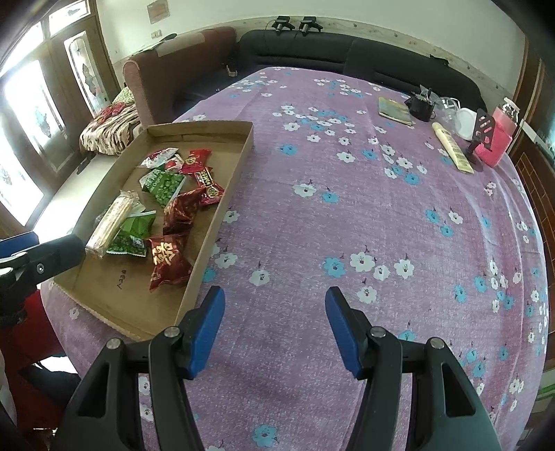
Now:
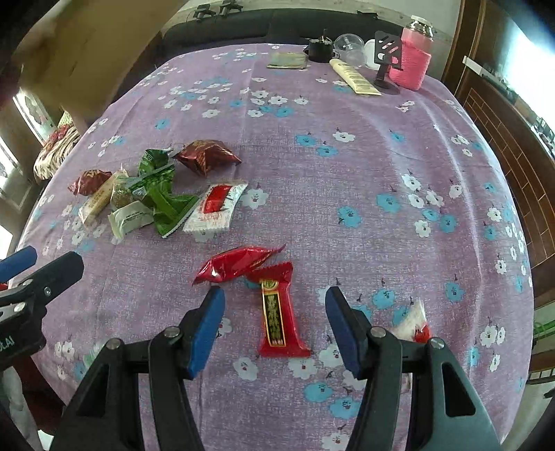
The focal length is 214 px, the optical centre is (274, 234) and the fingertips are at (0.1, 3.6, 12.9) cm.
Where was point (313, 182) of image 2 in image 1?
[441, 260]
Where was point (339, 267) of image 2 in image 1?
[452, 331]
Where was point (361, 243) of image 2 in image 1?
[465, 314]
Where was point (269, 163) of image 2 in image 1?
[410, 235]
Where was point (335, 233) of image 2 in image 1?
[453, 306]
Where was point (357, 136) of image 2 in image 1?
[464, 218]
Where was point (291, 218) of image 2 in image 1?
[429, 291]
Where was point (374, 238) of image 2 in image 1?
[471, 312]
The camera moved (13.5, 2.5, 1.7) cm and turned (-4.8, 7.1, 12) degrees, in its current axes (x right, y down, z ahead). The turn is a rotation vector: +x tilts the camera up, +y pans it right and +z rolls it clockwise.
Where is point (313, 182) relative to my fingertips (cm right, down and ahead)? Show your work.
Same point in image 1: (441, 260)
Lens distortion: too large to triangulate
Depth by eye: about 20.1 cm
Right of the camera = (x - centre x) * depth / focal length = (313 - 274) * 20.1 / 214 = 3.7 cm
Down from the camera = (y - centre y) * depth / focal length = (182 - 234) * 20.1 / 214 = -4.9 cm
From the fingertips = (right, down, depth) - fingertips = (3.7, -4.9, 20.1) - (0.1, 3.6, 12.9) = (3.6, -8.5, 7.2) cm
Is that point where the fingertips would close? no
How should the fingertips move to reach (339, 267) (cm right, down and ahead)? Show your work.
Same point in image 1: (452, 331)
Lens distortion: too large to triangulate
Depth by eye: about 16.3 cm
Right of the camera: about 5.1 cm
Down from the camera: about 2.6 cm
From the fingertips = (right, down, depth) - fingertips = (5.1, 2.6, 16.3) - (0.1, 3.6, 12.9) = (5.0, -1.0, 3.4) cm
Is that point where the fingertips would close? no
